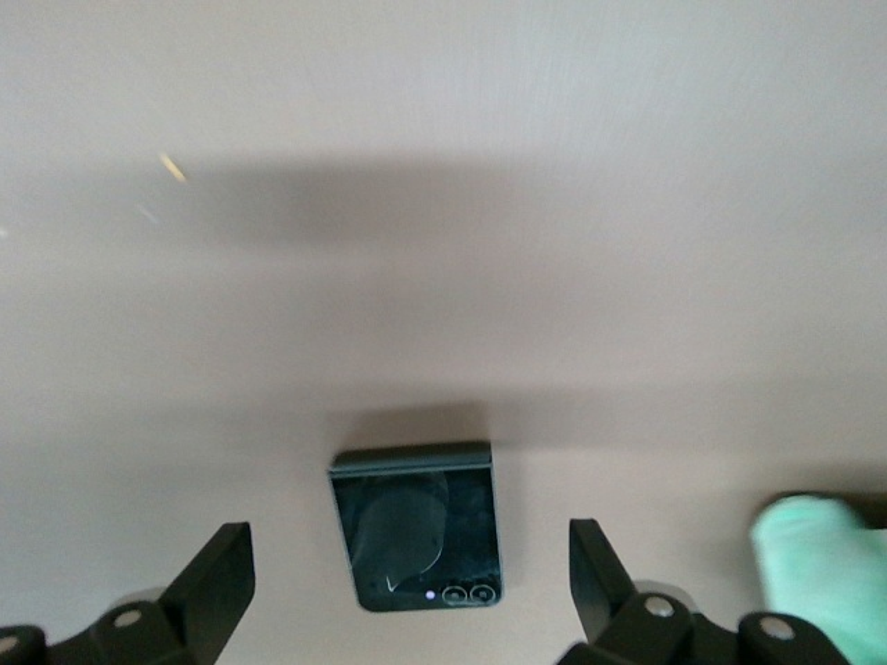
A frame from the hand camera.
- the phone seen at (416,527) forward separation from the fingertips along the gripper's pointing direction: 72 mm
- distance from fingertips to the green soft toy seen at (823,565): 168 mm
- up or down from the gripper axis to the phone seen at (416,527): down
